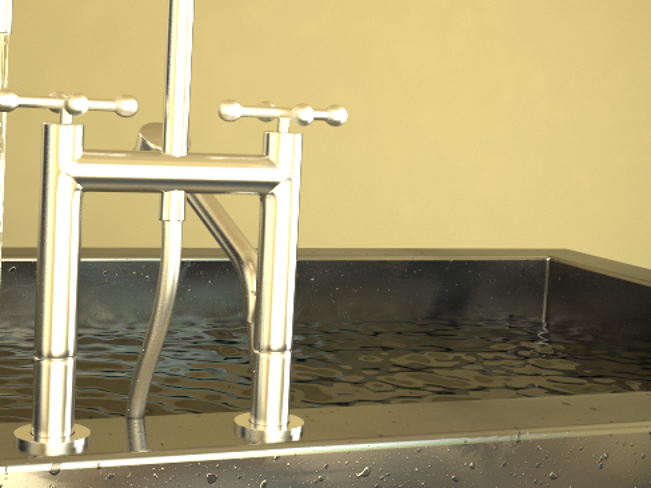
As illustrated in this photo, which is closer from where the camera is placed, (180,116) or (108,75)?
(180,116)

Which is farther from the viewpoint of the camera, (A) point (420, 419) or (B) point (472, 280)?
(B) point (472, 280)

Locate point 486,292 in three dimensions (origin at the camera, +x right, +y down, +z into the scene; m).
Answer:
(0.28, 0.08, 2.03)

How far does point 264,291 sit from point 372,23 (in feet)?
12.1

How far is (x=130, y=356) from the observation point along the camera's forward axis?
1.62m

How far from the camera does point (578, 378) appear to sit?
164 centimetres

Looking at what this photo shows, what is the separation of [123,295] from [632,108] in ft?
11.7

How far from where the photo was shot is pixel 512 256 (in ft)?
6.71

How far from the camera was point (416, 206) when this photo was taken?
4625mm

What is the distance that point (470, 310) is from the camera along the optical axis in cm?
203

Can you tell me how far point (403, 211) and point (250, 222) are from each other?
0.63m

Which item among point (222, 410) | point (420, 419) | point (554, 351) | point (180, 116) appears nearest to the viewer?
point (180, 116)

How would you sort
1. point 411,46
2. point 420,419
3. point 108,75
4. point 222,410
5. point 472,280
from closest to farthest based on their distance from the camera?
point 420,419 → point 222,410 → point 472,280 → point 108,75 → point 411,46

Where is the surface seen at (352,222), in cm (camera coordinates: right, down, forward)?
(10, -9, 454)

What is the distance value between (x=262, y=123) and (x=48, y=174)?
356 cm

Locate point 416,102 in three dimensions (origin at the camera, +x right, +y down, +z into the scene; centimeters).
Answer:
(35, -55, 457)

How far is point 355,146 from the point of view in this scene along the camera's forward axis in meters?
4.50

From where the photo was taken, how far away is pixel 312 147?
14.5ft

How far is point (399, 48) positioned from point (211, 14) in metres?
0.76

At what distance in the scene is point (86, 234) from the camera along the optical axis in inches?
164

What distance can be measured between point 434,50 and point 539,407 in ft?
12.0

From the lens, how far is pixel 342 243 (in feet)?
14.9

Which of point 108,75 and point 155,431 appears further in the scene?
point 108,75
